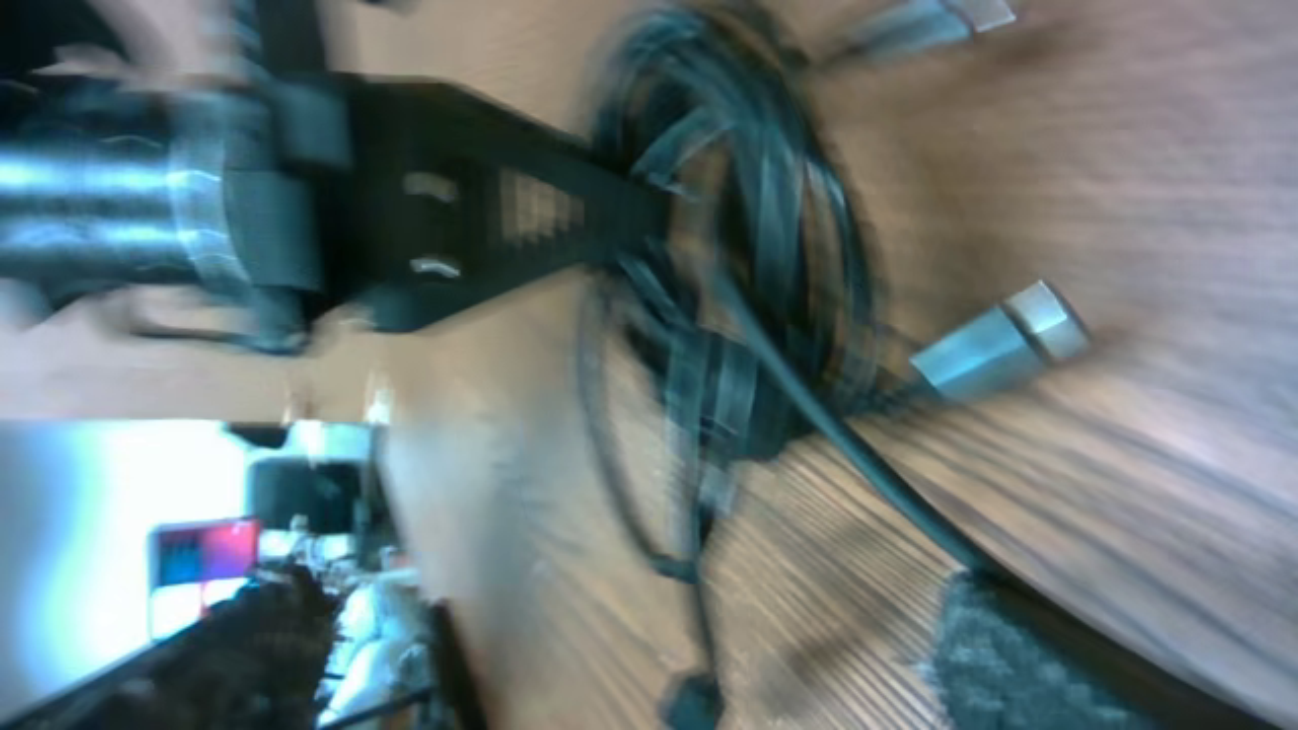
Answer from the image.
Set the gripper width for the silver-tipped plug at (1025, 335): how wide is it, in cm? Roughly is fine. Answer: 2
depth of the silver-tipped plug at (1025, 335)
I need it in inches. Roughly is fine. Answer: 5
